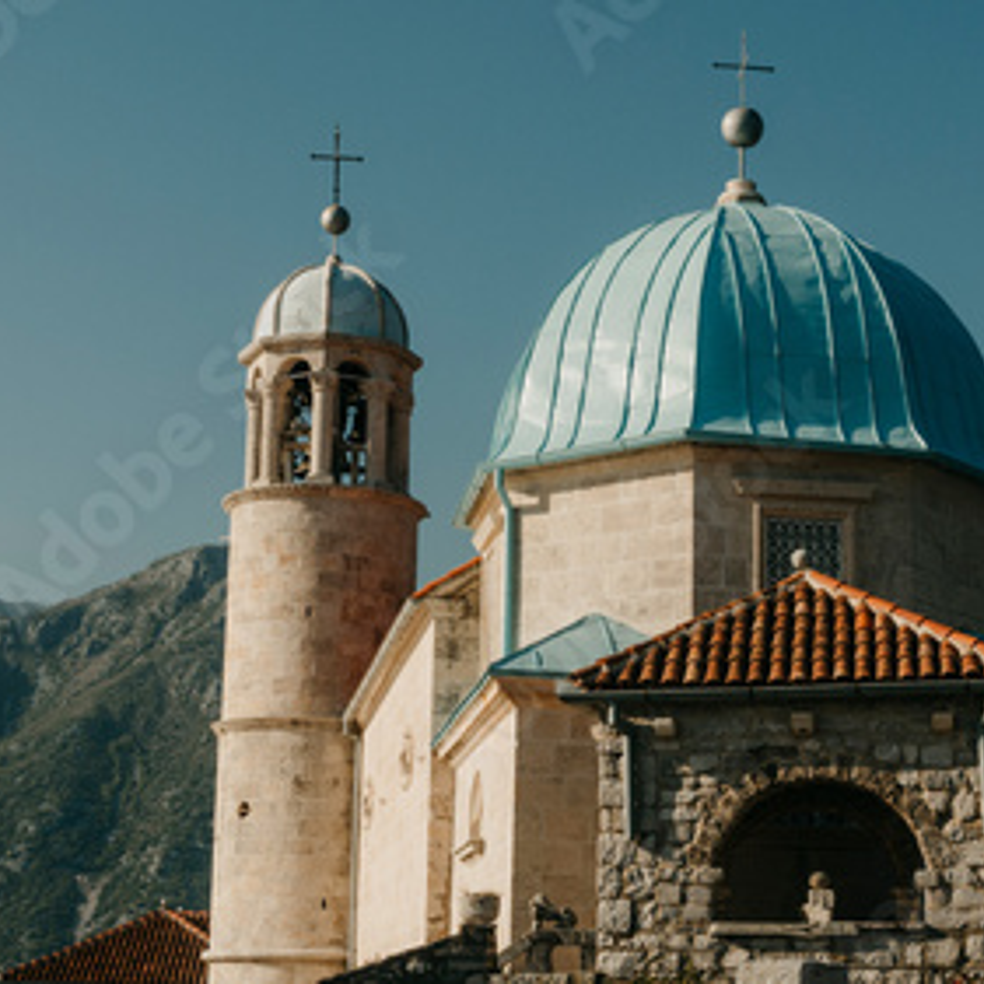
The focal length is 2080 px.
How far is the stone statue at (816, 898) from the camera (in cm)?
1450.0
